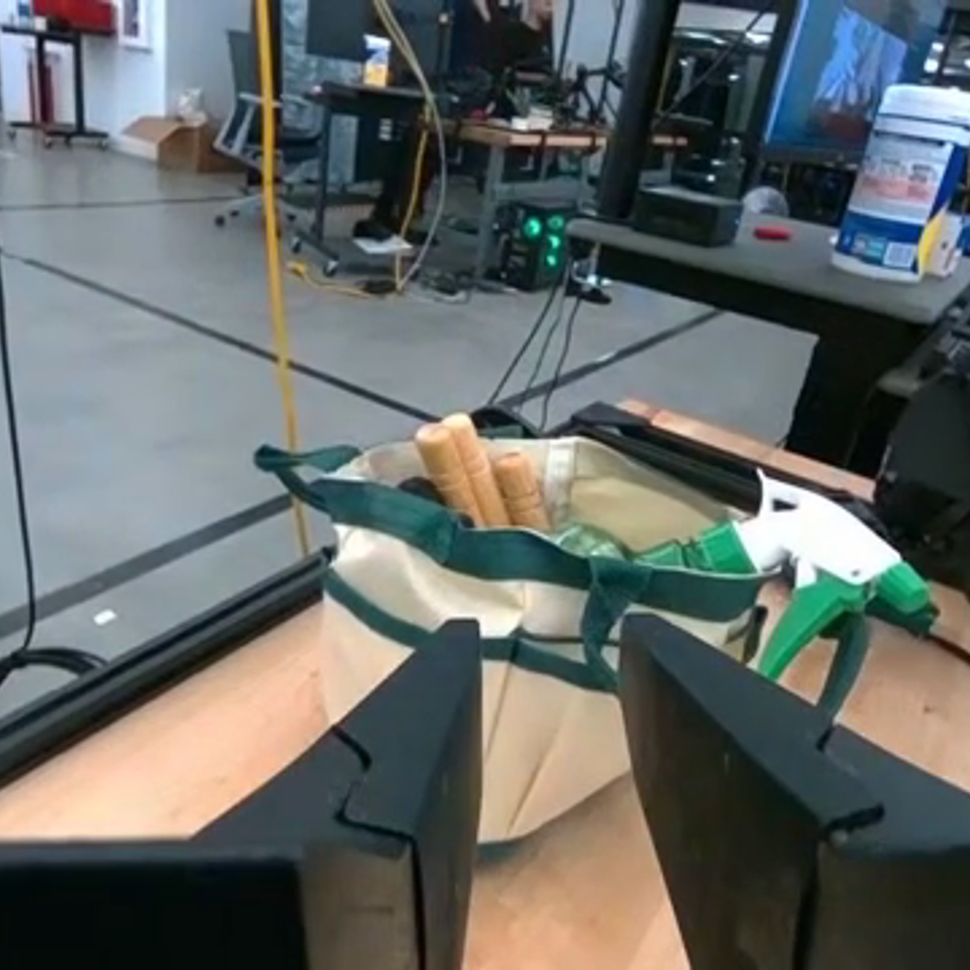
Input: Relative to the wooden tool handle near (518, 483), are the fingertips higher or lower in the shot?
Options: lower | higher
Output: lower
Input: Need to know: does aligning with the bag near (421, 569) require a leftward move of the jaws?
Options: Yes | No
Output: Yes
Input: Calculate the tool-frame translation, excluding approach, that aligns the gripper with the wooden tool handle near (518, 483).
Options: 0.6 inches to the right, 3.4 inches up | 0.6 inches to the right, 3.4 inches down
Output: 0.6 inches to the right, 3.4 inches down
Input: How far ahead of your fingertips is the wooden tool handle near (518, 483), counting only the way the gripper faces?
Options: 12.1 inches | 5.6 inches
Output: 12.1 inches
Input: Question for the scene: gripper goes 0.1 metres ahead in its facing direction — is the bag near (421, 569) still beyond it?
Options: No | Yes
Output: Yes
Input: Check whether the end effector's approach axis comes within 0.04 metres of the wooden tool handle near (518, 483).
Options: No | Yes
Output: No
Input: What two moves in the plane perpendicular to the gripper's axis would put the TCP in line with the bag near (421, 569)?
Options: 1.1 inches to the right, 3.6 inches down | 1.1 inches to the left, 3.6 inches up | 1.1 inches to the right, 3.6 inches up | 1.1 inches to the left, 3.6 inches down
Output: 1.1 inches to the left, 3.6 inches down
